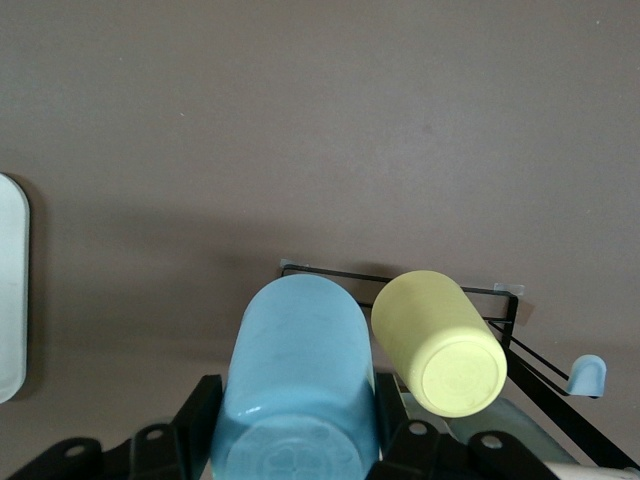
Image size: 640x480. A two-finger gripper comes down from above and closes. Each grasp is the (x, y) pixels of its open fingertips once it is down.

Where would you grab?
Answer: [[384, 381], [489, 300]]

